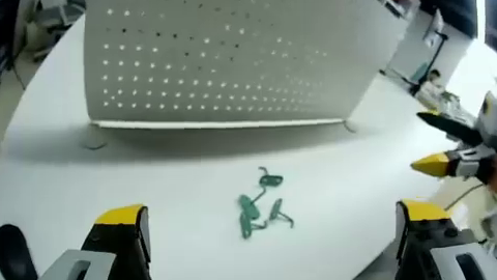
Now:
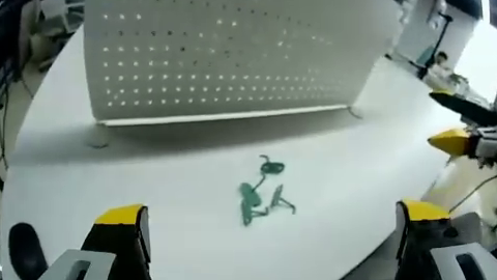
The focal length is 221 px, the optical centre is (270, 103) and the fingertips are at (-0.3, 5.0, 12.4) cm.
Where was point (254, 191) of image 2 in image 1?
[252, 204]
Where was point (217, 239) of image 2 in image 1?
[216, 251]
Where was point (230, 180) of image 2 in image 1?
[229, 192]
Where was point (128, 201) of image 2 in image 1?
[127, 202]
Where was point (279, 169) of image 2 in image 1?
[277, 182]
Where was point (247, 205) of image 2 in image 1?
[246, 218]
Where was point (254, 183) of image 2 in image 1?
[253, 195]
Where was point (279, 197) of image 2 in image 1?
[277, 211]
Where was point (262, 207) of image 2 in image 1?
[260, 221]
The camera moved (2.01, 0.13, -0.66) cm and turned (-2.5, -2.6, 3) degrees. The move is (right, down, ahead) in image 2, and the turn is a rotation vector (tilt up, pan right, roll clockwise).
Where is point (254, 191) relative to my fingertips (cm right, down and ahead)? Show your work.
In image 1: (252, 204)
Lens distortion: small
Corrected for the turn = (252, 204) rotated by (2.5, 2.6, -3) degrees = (267, 193)
Parallax in x = 267 - 254 = 13 px
Pixels from centre = 267 - 270 = -3 px
Depth = (focal length × move right - pixels from centre × move ahead) / parallax = (221 × 2.01 - (-3) × (-0.66)) / 13 = (444.21 - 1.98) / 13 = 442.23 / 13 = 34.0 cm
Right of the camera ≈ -2.7 cm
Down from the camera ≈ 14.3 cm
From the fingertips = (right, down, depth) - fingertips = (-2.7, 14.3, 34.0) - (-0.3, 5.0, 12.4) = (-2.4, 9.3, 21.6) cm
If I closed now, would that point be between the fingertips? no
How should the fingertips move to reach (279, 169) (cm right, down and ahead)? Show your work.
In image 1: (277, 182)
Lens distortion: small
Corrected for the turn = (277, 182) rotated by (2.5, 2.6, -3) degrees = (291, 171)
Parallax in x = 291 - 279 = 12 px
Pixels from centre = 291 - 270 = 21 px
Depth = (focal length × move right - pixels from centre × move ahead) / parallax = (221 × 2.01 - 21 × (-0.66)) / 12 = (444.21 - (-13.86)) / 12 = 458.07 / 12 = 38.2 cm
Right of the camera ≈ 1.5 cm
Down from the camera ≈ 11.7 cm
From the fingertips = (right, down, depth) - fingertips = (1.5, 11.7, 38.2) - (-0.3, 5.0, 12.4) = (1.8, 6.7, 25.8) cm
If I closed now, would that point be between the fingertips? no
